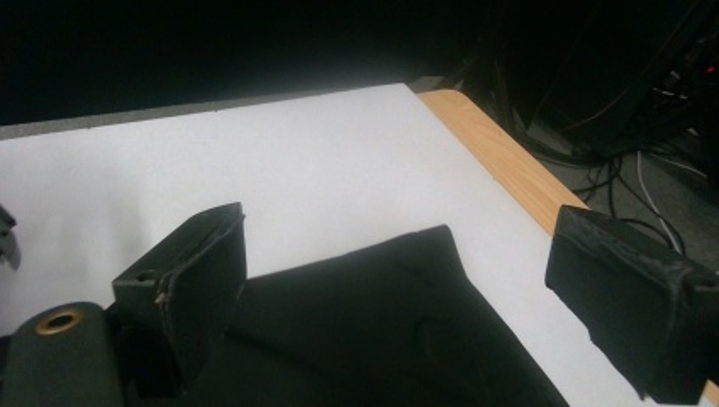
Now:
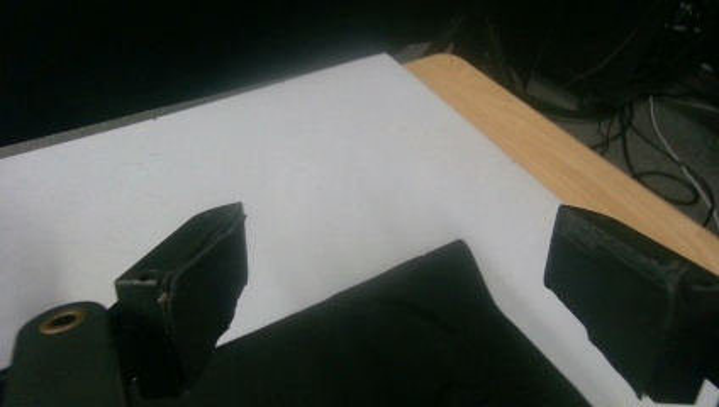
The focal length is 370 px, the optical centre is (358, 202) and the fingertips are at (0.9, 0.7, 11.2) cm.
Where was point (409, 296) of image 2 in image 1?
[401, 260]
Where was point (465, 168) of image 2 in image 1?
[455, 178]
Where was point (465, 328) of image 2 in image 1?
[440, 285]
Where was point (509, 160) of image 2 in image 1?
[491, 177]
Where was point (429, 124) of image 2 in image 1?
[432, 142]
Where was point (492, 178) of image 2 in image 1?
[476, 189]
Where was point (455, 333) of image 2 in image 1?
[432, 288]
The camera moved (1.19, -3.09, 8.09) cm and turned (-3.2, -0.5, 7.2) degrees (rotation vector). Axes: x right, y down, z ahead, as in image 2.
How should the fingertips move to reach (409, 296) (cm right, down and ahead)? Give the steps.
In image 1: (401, 260)
Lens distortion: small
Without the rotation = (401, 260) rotated by (3.2, 0.5, -7.2) degrees = (410, 233)
Disparity in y = 233 - 296 = -63 px
Pixels from centre = 233 - 202 = 31 px
Depth = (focal length * move down - pixels from centre * move ahead) / disparity = (370 * (-3.09) - 31 * 8.09) / (-63) = (-1143.3 - 250.79) / (-63) = -1394.09 / (-63) = 22.1 cm
Right of the camera = (x - centre x) * depth / focal length = (409 - 358) * 22.1 / 370 = 3.0 cm
Down from the camera = (y - centre y) * depth / focal length = (296 - 202) * 22.1 / 370 = 5.6 cm
Offset = (right, down, depth) - fingertips = (3.0, 5.6, 22.1) - (0.9, 0.7, 11.2) = (2.1, 4.9, 10.9) cm
Is that point where the fingertips would close? no
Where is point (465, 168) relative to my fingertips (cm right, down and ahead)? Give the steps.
In image 1: (455, 178)
Lens distortion: small
Without the rotation = (455, 178) rotated by (3.2, 0.5, -7.2) degrees = (454, 145)
Disparity in y = 145 - 168 = -23 px
Pixels from centre = 145 - 202 = -57 px
Depth = (focal length * move down - pixels from centre * move ahead) / disparity = (370 * (-3.09) - (-57) * 8.09) / (-23) = (-1143.3 - (-461.13)) / (-23) = -682.17 / (-23) = 29.7 cm
Right of the camera = (x - centre x) * depth / focal length = (465 - 358) * 29.7 / 370 = 8.6 cm
Down from the camera = (y - centre y) * depth / focal length = (168 - 202) * 29.7 / 370 = -2.7 cm
Offset = (right, down, depth) - fingertips = (8.6, -2.7, 29.7) - (0.9, 0.7, 11.2) = (7.7, -3.4, 18.5) cm
Is that point where the fingertips would close? no
